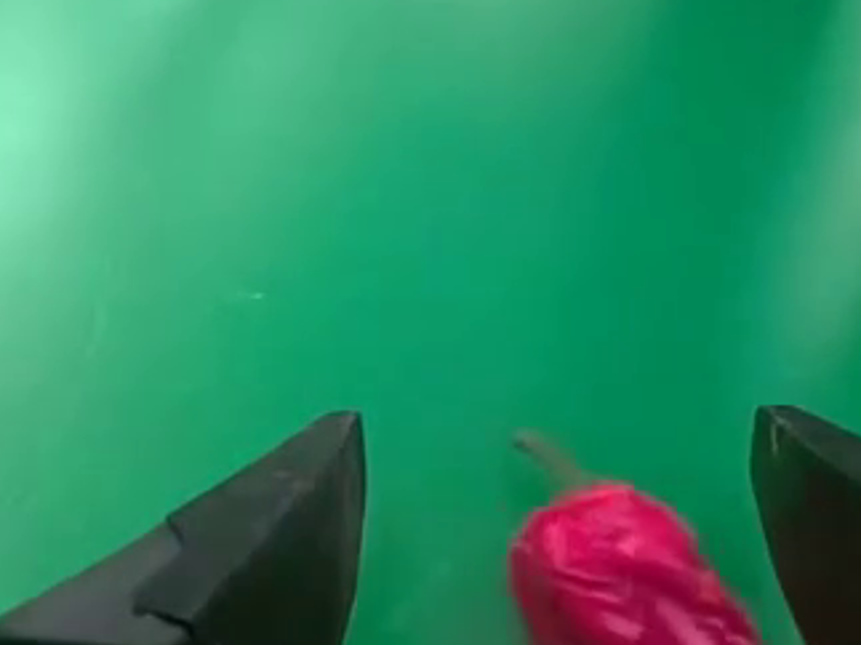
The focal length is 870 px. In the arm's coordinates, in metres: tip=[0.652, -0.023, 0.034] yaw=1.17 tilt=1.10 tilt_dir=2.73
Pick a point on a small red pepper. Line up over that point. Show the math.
Small red pepper: pixel (638, 627)
Spot straight below the gripper: (531, 522)
Error right in the picture ~ 0.012 m
Error up in the picture ~ -0.016 m
Picture right, in the arm's axes = (cos(yaw), sin(yaw)) = (cos(1.17), sin(1.17)) = (0.390, 0.921)
Picture up, in the arm's axes = (-sin(yaw), cos(yaw)) = (-0.921, 0.390)
Move = error right * picture right + error up * picture up = 0.012 * (0.390, 0.921) + (-0.016) * (-0.921, 0.390) = (0.019, 0.005) m
New position = tip + move = (0.652, -0.023) + (0.019, 0.005) = (0.671, -0.018) m
Distance to move = sqrt(0.019**2 + 0.005**2) = 0.01965 m
Lined up to begin with (within 0.02 m)? 0.01965 < 0.02, so yes
